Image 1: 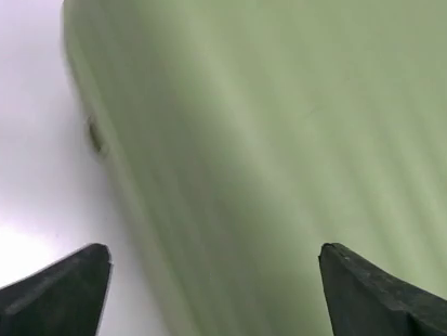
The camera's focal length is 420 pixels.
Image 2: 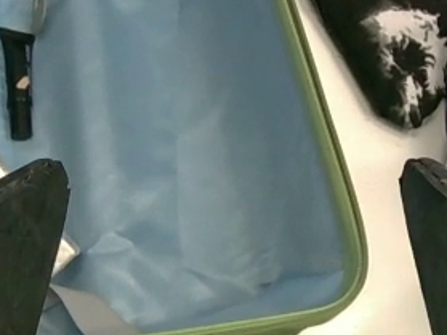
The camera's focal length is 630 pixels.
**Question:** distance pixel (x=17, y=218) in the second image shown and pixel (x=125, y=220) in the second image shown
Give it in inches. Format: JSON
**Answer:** {"answer_in": 13.1}

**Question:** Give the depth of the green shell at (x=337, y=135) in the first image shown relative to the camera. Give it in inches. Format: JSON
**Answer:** {"answer_in": 8.2}

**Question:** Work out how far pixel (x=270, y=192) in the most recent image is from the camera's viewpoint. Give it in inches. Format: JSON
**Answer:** {"answer_in": 18.5}

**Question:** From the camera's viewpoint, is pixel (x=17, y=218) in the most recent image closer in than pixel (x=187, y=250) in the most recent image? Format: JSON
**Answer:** {"answer": true}

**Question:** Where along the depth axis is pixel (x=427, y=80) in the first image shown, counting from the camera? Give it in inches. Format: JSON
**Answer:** {"answer_in": 9.8}

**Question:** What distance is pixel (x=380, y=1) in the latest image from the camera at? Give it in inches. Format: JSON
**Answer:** {"answer_in": 24.5}

